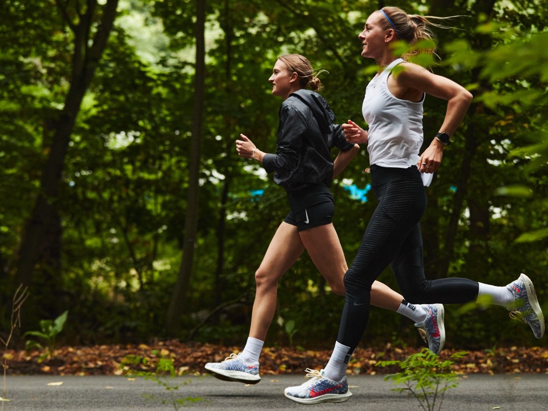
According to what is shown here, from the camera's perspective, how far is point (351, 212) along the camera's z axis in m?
8.87

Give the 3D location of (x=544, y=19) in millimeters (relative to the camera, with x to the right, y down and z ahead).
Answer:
(3096, -2129, 8085)

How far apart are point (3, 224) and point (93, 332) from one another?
240 centimetres

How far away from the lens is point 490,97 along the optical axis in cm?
172

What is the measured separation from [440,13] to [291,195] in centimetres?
403

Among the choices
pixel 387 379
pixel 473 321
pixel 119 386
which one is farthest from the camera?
pixel 473 321

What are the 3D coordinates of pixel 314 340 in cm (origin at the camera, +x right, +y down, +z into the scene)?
(54, 181, 955)

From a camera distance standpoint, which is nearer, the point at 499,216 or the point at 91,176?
the point at 499,216

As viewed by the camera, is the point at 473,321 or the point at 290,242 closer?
the point at 290,242

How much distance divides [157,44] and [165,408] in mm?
31955

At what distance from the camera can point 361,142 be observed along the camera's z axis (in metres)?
4.66

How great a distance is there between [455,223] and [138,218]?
655 centimetres

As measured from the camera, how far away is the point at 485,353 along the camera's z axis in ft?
23.8

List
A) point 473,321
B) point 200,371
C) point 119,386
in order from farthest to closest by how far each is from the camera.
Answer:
point 473,321 → point 200,371 → point 119,386

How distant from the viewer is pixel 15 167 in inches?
415

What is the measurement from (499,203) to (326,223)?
446cm

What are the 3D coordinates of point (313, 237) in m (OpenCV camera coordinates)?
(0.25, 0.20, 4.46)

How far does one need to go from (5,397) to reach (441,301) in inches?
120

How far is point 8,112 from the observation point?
34.8 ft

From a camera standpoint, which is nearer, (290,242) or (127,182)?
(290,242)

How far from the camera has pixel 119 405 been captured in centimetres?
455

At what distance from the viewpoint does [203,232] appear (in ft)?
41.4

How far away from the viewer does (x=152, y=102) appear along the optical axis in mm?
11600
